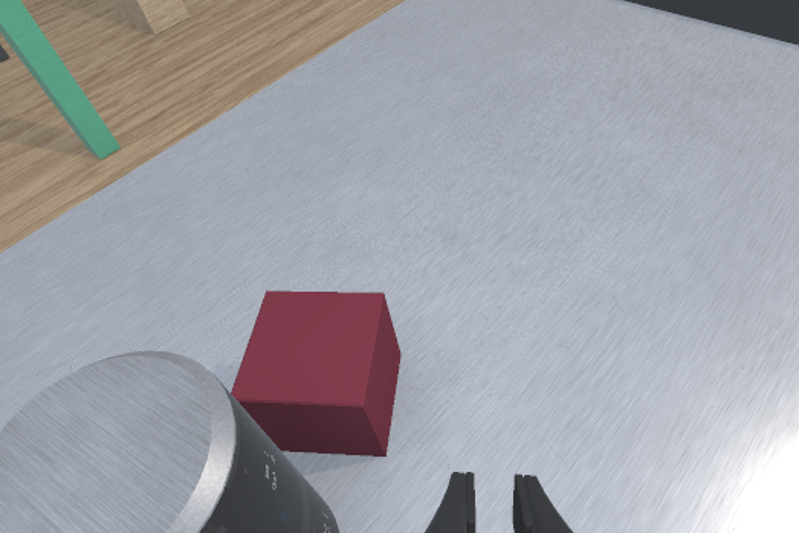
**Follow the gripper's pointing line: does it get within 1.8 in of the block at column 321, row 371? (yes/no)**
No.

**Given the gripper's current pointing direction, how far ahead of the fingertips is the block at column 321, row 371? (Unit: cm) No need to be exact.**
The block at column 321, row 371 is 8 cm ahead.

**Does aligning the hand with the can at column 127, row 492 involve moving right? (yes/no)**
No.

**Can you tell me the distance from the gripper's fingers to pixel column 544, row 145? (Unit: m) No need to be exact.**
Around 0.29 m to pixel column 544, row 145.

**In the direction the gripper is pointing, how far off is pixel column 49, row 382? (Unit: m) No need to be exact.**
Close to 0.14 m.

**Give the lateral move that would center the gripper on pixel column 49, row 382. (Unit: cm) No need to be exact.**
My estimate is 23 cm to the left.

